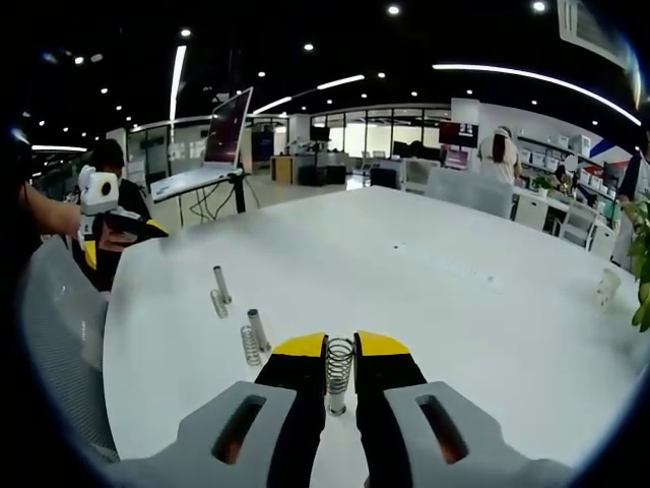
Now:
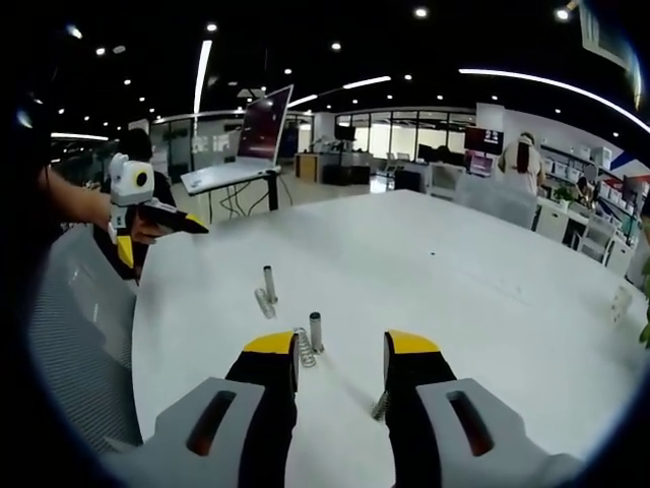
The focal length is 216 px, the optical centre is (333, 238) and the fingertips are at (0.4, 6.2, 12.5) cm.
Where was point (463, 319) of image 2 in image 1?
[430, 315]
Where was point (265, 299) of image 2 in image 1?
[219, 299]
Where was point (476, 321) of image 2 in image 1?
[445, 317]
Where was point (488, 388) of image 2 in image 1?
[461, 392]
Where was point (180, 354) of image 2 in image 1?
[145, 355]
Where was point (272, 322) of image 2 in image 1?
[224, 322]
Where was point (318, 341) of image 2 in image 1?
[263, 339]
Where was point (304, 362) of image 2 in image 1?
[249, 360]
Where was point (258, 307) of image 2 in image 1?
[213, 307]
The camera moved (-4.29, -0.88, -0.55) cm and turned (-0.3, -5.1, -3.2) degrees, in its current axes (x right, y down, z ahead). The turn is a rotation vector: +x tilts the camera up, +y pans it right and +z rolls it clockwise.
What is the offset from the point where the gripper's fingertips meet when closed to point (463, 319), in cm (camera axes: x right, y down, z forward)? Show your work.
Same point in image 1: (430, 315)
Lens distortion: too large to triangulate
Estimated depth ≈ 26.4 cm
Right of the camera ≈ 19.5 cm
Down from the camera ≈ 12.1 cm
From the fingertips = (right, down, depth) − fingertips = (19.5, 12.1, 26.4) − (0.4, 6.2, 12.5) = (19.1, 5.9, 13.9) cm
Between the fingers? no
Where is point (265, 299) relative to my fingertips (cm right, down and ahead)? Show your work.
Same point in image 1: (219, 299)
Lens distortion: too large to triangulate
Estimated depth ≈ 29.7 cm
Right of the camera ≈ -10.0 cm
Down from the camera ≈ 8.9 cm
From the fingertips = (right, down, depth) − fingertips = (-10.0, 8.9, 29.7) − (0.4, 6.2, 12.5) = (-10.4, 2.7, 17.2) cm
Between the fingers? no
